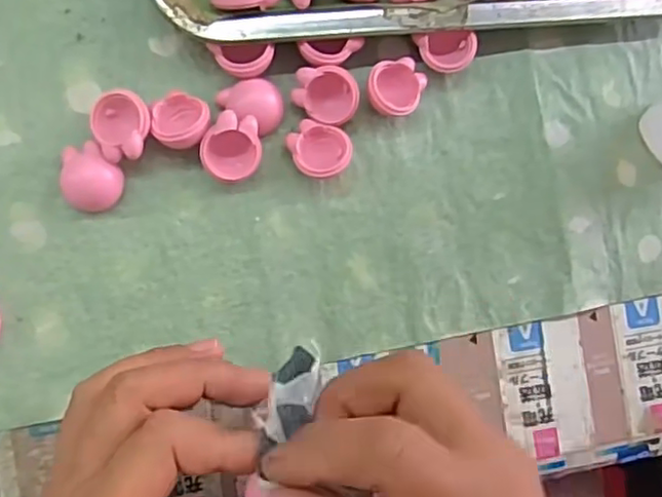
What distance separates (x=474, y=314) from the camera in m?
0.352

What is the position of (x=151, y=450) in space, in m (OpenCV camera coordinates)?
(-0.064, 0.072, 0.231)

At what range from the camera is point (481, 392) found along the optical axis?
1.151ft

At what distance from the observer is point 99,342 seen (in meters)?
0.325

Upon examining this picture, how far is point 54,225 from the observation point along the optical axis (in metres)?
0.322

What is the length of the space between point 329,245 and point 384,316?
0.048 m

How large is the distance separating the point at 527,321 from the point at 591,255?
52 millimetres

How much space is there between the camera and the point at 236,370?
262 mm

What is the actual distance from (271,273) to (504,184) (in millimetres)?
136

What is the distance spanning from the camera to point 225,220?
336 mm

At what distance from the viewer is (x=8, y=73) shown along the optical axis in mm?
322

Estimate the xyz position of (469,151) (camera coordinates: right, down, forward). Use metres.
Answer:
(0.075, -0.053, 0.354)

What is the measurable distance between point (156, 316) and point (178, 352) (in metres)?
0.062

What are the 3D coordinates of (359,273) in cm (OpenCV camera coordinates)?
(1.5, 1.3, 34.5)

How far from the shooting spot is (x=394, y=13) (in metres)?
0.328

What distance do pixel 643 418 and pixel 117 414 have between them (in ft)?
0.941

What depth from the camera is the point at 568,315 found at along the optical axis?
357 millimetres

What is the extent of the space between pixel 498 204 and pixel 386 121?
0.076 meters

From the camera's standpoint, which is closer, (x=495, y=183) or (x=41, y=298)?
(x=41, y=298)

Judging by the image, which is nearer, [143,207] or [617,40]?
[143,207]

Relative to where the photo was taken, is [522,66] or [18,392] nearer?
[18,392]
